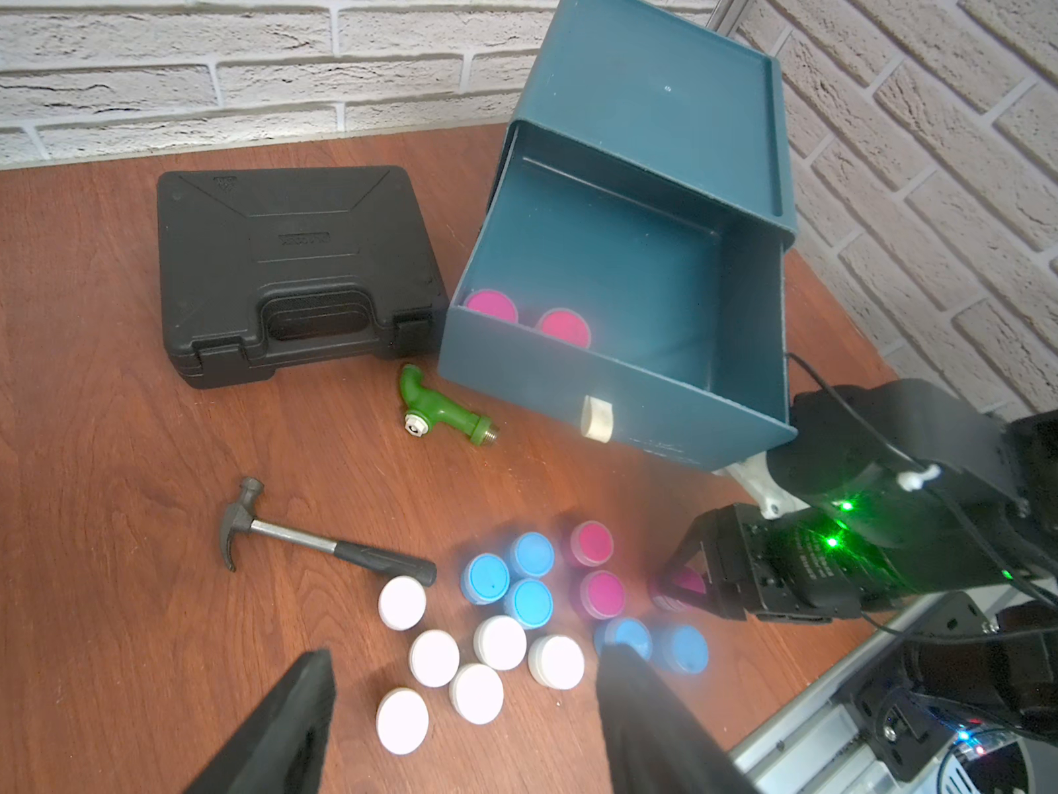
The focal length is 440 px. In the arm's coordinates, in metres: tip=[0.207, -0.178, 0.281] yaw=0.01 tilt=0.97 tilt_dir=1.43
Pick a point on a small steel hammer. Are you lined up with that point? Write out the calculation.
Small steel hammer: pixel (319, 542)
Going straight down, the gripper lands at: (396, 661)
Gap right in the image ≈ -0.066 m
Gap up in the image ≈ 0.078 m
Image right, in the arm's axes = (cos(yaw), sin(yaw)) = (cos(0.01), sin(0.01)) = (1.000, 0.010)
Image up, in the arm's axes = (-sin(yaw), cos(yaw)) = (-0.010, 1.000)
Move = gap right · image right + gap up · image up = -0.066 · (1.000, 0.010) + 0.078 · (-0.010, 1.000) = (-0.067, 0.077) m
Target = tip + move = (0.207, -0.178) + (-0.067, 0.077) = (0.140, -0.101) m
Distance to move = √((-0.067)² + 0.077²) = 0.102 m
Lined up (within 0.02 m)? 0.102 ≥ 0.02, so no
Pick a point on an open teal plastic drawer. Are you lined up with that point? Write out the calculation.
Open teal plastic drawer: pixel (621, 413)
Going straight down, the gripper lands at: (396, 661)
Gap right in the image ≈ 0.103 m
Gap up in the image ≈ 0.110 m
Image right, in the arm's axes = (cos(yaw), sin(yaw)) = (cos(0.01), sin(0.01)) = (1.000, 0.010)
Image up, in the arm's axes = (-sin(yaw), cos(yaw)) = (-0.010, 1.000)
Move = gap right · image right + gap up · image up = 0.103 · (1.000, 0.010) + 0.110 · (-0.010, 1.000) = (0.102, 0.111) m
Target = tip + move = (0.207, -0.178) + (0.102, 0.111) = (0.309, -0.067) m
Distance to move = √(0.102² + 0.111²) = 0.151 m
Lined up (within 0.02 m)? 0.151 ≥ 0.02, so no
